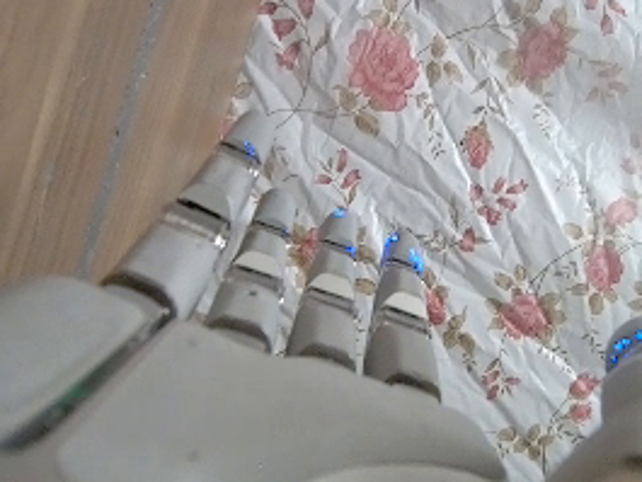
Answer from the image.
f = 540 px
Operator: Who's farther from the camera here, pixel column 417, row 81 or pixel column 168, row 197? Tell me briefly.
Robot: I'd go with pixel column 417, row 81.
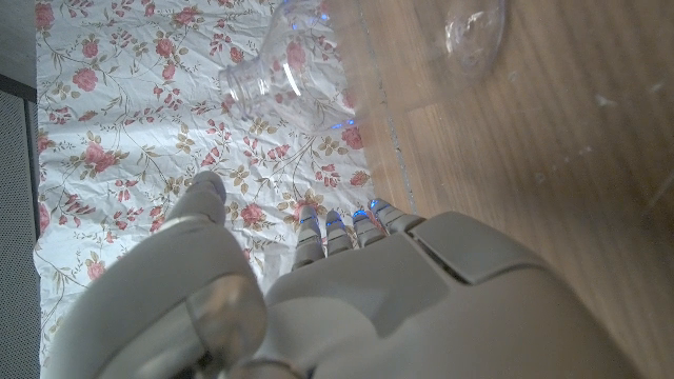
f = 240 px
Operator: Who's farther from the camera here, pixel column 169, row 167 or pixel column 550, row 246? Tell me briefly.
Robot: I'd go with pixel column 169, row 167.
